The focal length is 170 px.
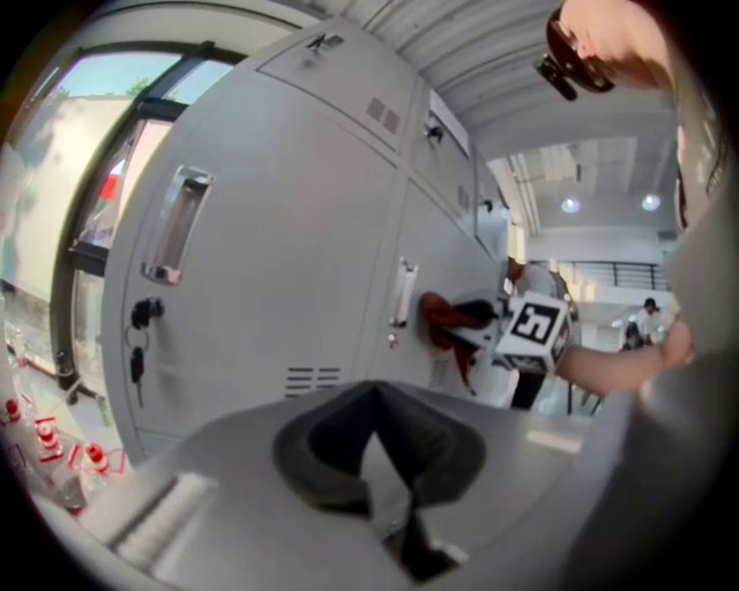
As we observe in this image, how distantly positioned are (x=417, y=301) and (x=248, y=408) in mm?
283

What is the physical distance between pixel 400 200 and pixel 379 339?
0.22 m

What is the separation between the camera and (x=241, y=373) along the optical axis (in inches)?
5.65

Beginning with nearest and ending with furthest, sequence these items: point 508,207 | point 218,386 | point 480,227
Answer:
1. point 218,386
2. point 480,227
3. point 508,207

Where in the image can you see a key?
(140, 336)

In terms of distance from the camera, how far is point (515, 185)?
130.85 inches

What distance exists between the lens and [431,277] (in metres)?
0.32

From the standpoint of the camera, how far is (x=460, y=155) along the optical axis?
40.1cm

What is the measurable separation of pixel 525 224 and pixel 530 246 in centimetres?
73.1

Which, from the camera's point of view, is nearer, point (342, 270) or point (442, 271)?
point (342, 270)

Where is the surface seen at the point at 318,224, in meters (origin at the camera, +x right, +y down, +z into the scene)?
(-0.060, -0.081, 0.183)

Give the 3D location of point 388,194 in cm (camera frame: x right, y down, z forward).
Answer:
(2.6, -15.6, 24.2)

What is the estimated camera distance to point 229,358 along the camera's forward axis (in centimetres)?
13.6

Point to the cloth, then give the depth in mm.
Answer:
(445,322), 267 mm

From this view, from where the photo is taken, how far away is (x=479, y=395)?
60.2cm

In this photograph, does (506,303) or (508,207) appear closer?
(506,303)

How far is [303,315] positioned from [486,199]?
2.339ft

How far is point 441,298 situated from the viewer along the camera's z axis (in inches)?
10.66

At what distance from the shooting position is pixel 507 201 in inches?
152.49
